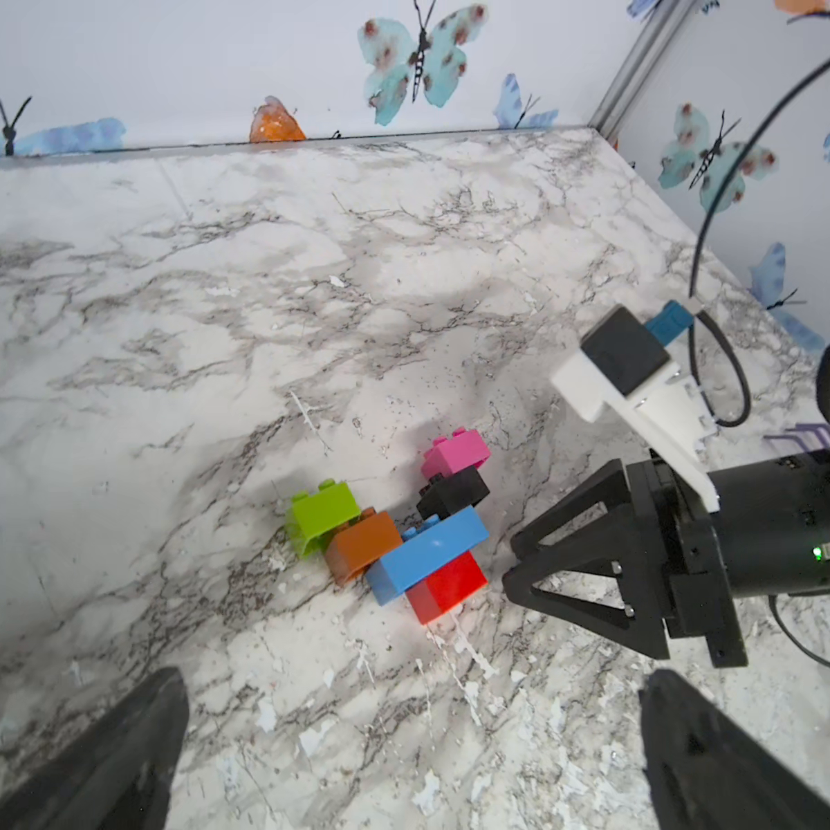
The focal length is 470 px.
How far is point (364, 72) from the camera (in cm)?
44.0
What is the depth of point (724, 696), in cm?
30.3
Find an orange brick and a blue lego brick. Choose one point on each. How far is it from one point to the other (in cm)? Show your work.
Orange brick: pixel (370, 537), depth ≈ 23.8 cm
Blue lego brick: pixel (448, 537), depth ≈ 24.8 cm
Gap across the image ≈ 4.1 cm
Depth gap = 24.8 - 23.8 = 1.0 cm
Total distance = √(gap across the image² + depth gap²) = √(4.1² + 1.0²) = 4.2 cm
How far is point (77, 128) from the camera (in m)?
0.344
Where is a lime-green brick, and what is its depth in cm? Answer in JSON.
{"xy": [319, 511], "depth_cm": 23.7}
